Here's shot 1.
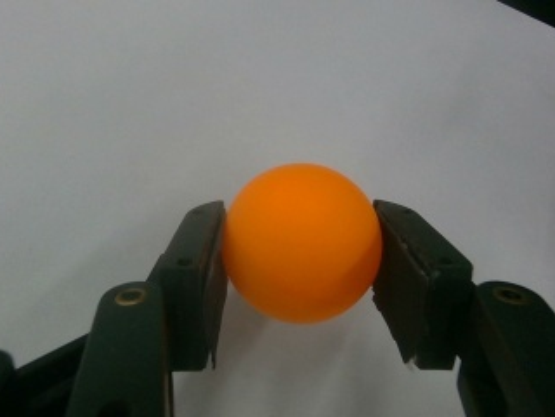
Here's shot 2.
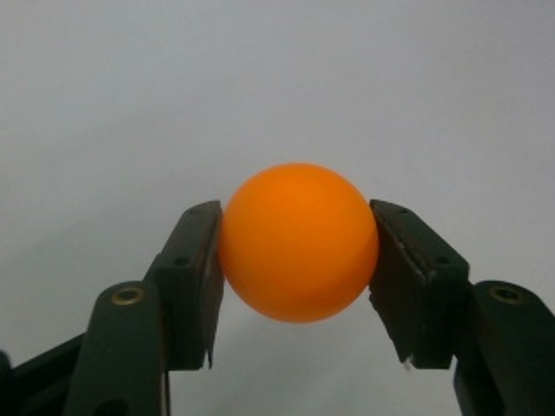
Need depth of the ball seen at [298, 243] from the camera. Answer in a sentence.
From the viewpoint of this photo, the ball seen at [298, 243] is 0.069m away.
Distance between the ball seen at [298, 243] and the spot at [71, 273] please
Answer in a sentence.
The segment joining the ball seen at [298, 243] and the spot at [71, 273] has a length of 0.140m.
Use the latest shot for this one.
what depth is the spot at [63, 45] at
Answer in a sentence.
The spot at [63, 45] is at a depth of 0.233m.
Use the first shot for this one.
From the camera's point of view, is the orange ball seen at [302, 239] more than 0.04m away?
yes
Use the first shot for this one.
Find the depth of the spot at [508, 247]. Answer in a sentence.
The distance from the camera to the spot at [508, 247] is 0.167m.
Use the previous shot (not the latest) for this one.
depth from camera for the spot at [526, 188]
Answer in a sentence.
The estimated depth of the spot at [526, 188] from the camera is 0.188m.
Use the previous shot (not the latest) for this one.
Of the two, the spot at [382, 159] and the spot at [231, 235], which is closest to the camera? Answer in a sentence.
Looking at the spot at [382, 159] and the spot at [231, 235], the camera sits closer to the spot at [231, 235].
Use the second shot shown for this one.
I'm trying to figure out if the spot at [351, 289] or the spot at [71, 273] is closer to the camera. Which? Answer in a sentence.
Checking the spot at [351, 289] against the spot at [71, 273], the one with less depth is the spot at [351, 289].
